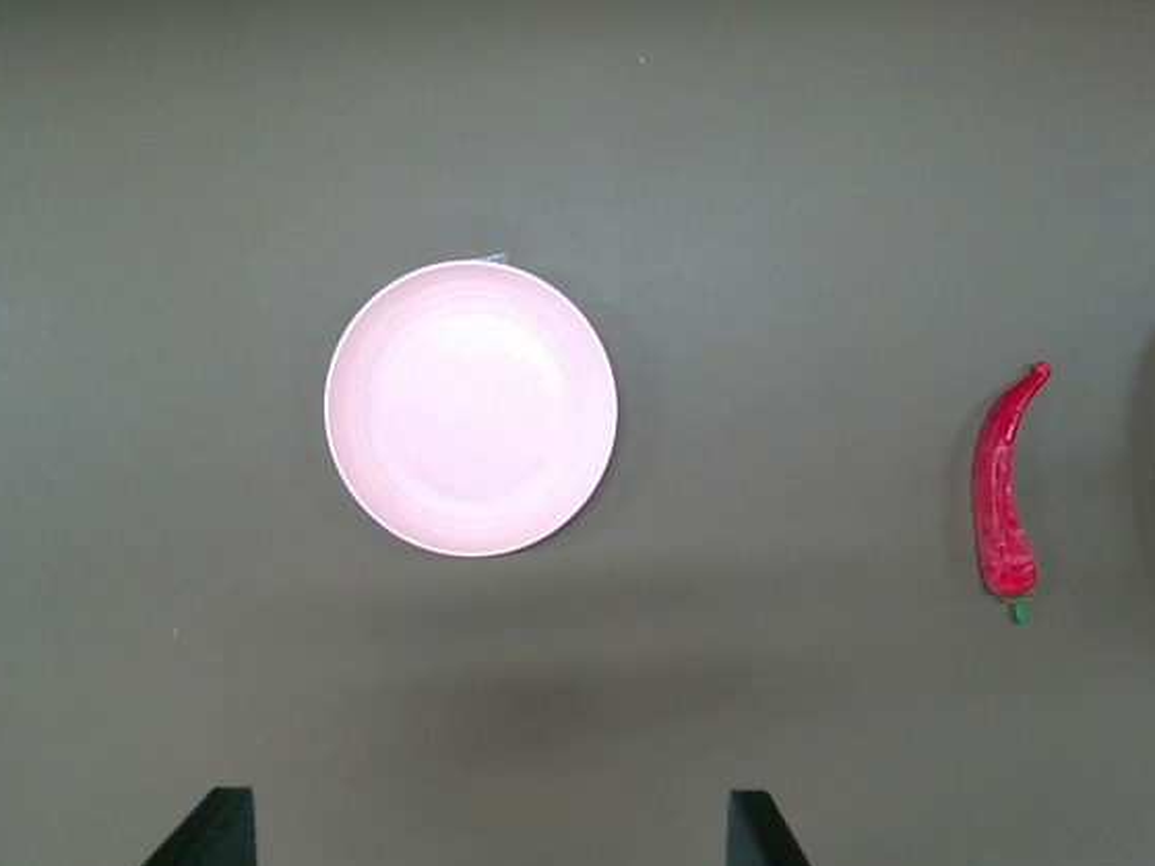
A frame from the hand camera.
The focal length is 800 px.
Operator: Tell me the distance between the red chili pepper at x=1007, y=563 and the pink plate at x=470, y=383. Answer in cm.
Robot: 39 cm
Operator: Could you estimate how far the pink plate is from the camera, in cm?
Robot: 56 cm
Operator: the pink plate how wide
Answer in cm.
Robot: 20 cm
